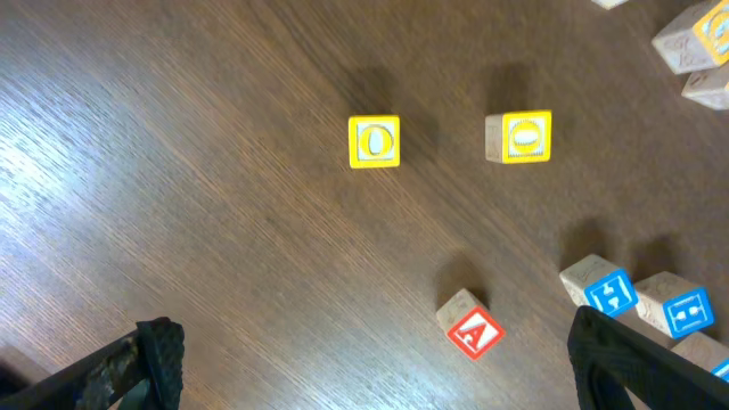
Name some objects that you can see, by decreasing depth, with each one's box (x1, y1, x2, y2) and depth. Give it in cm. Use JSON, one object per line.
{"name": "blue letter block", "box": [663, 288, 714, 338], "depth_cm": 25.0}
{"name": "red letter block", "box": [436, 289, 506, 361], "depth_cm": 24.8}
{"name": "blue letter block", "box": [584, 269, 638, 318], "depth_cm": 24.7}
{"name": "yellow letter block", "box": [485, 110, 551, 164], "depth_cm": 22.5}
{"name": "yellow letter block", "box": [349, 115, 400, 169], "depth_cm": 22.3}
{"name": "yellow letter block", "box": [653, 0, 729, 74], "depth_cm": 21.9}

